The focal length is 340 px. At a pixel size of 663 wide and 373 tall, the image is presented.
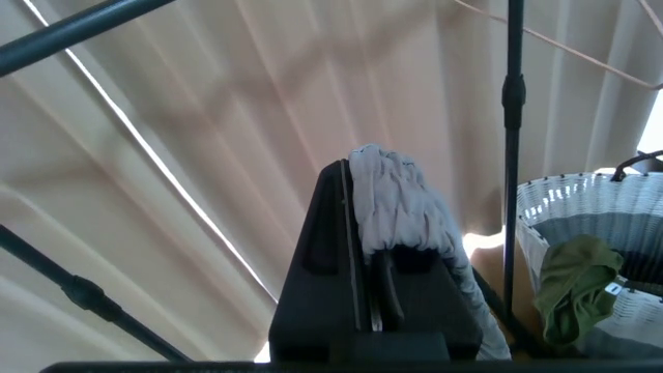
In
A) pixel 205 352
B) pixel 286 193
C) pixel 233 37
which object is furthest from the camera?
pixel 205 352

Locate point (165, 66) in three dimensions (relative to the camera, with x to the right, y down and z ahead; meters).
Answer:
(-0.282, -0.205, 0.582)

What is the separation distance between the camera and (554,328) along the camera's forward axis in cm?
63.4

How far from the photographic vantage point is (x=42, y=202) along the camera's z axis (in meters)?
0.596

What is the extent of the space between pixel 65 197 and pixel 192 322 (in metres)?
0.458

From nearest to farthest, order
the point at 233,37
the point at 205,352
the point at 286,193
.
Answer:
the point at 233,37 → the point at 286,193 → the point at 205,352

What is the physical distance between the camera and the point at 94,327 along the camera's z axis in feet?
2.647

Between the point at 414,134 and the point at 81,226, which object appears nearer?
the point at 81,226

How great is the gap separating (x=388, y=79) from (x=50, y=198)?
0.692 meters

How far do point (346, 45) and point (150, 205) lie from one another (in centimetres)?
52.0

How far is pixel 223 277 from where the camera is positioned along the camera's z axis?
856 millimetres

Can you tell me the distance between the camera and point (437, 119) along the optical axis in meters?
0.794

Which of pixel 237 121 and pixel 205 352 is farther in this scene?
pixel 205 352

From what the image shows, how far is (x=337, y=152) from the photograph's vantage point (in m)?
0.766

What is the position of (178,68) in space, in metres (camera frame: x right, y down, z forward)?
(-0.261, -0.203, 0.587)

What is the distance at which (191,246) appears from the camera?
2.578 feet

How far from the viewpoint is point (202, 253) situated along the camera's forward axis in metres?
0.796

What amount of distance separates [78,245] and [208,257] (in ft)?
0.855

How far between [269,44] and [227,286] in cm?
61.8

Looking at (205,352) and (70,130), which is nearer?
(70,130)

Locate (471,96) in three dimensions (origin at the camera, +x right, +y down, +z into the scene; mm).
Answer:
(343, -209, 796)

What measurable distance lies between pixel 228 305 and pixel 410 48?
32.15 inches

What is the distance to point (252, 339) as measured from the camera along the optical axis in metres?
1.065
